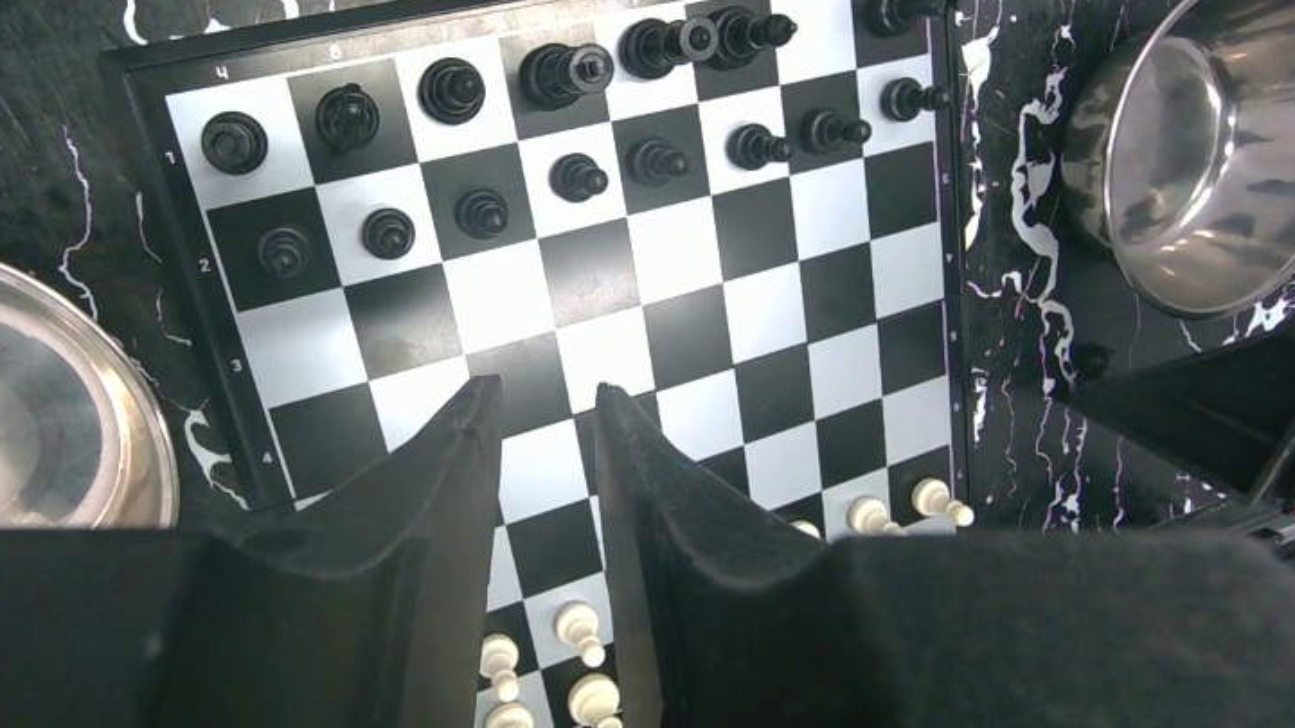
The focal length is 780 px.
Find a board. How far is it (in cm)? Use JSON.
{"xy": [653, 263], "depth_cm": 26.8}
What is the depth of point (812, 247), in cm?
28.6
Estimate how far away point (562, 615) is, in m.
0.285
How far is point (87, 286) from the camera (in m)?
0.234
